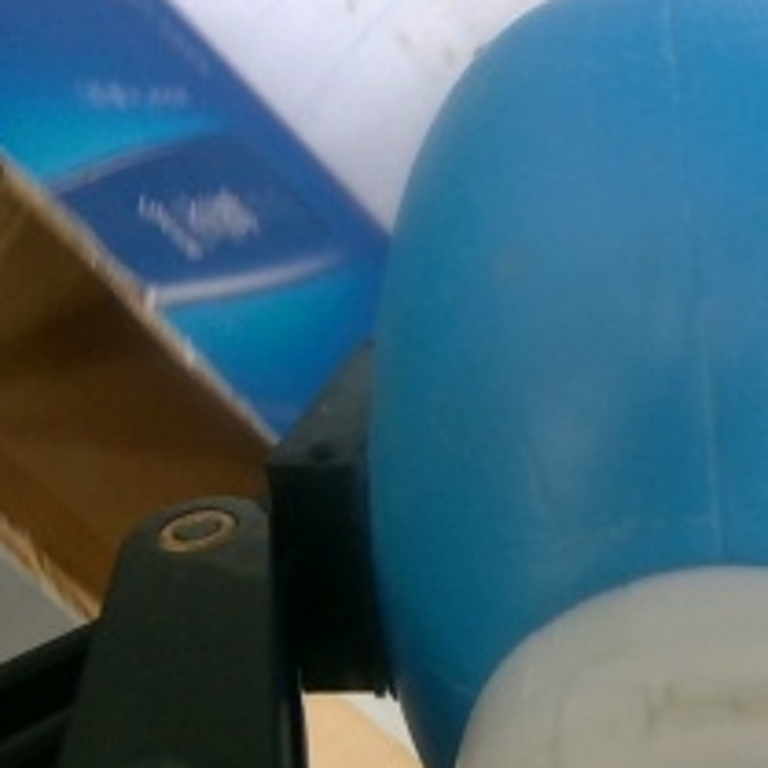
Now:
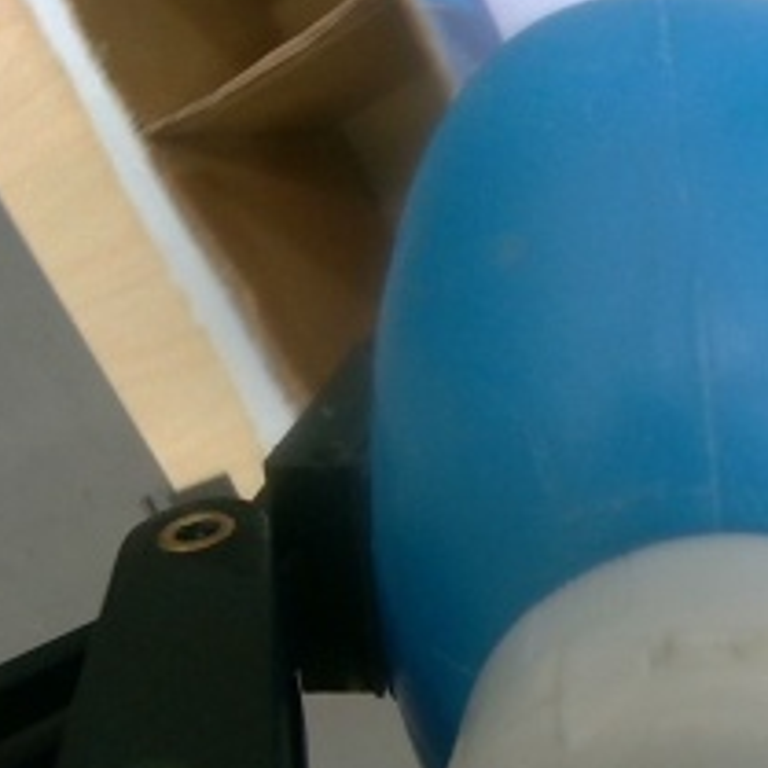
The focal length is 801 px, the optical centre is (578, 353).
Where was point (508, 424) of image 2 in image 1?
moved
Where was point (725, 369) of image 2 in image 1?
moved
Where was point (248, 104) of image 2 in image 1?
out of view
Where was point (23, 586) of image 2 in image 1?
hidden
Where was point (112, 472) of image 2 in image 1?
hidden
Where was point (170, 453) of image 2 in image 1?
hidden
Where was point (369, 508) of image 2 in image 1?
on the gripper
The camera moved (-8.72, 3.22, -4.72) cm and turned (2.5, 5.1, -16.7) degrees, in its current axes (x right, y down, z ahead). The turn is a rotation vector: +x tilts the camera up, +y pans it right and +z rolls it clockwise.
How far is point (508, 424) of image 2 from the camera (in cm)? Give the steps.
Match in image 1: it moved, so can't triangulate
Depth by eye ≈ 6.8 cm
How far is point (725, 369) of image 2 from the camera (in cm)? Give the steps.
Match in image 1: it moved, so can't triangulate
Depth by eye ≈ 6.5 cm
